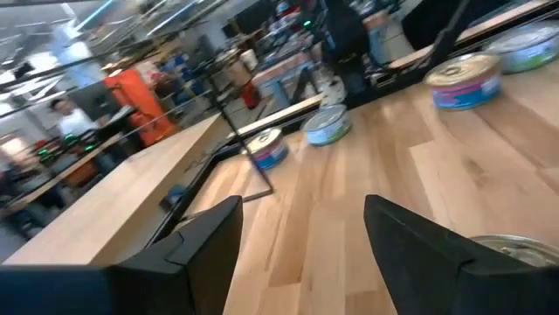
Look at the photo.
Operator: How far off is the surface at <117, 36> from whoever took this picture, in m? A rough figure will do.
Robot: 4.27m
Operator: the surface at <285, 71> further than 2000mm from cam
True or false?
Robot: False
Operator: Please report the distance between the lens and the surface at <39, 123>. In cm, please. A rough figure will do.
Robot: 350cm
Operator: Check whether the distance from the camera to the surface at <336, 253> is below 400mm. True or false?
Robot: True
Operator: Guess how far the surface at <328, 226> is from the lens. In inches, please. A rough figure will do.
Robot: 13in
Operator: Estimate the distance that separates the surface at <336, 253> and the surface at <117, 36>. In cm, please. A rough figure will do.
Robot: 513cm
